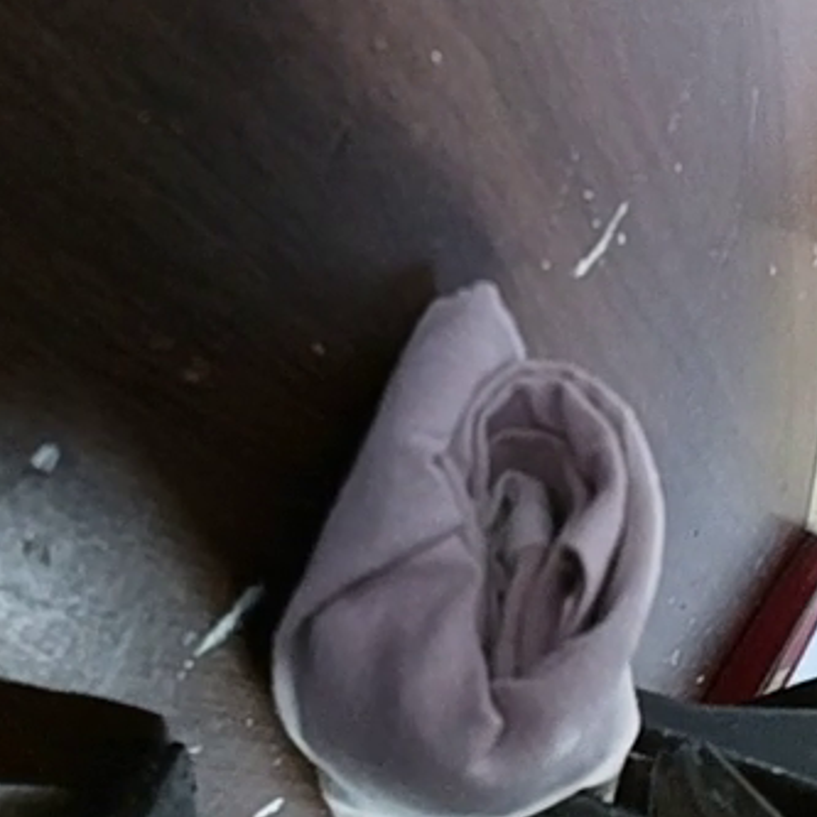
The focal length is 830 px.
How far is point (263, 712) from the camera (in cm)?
10.6
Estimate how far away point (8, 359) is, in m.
0.061
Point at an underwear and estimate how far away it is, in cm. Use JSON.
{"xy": [469, 577], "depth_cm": 8.5}
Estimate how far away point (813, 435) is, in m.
0.370
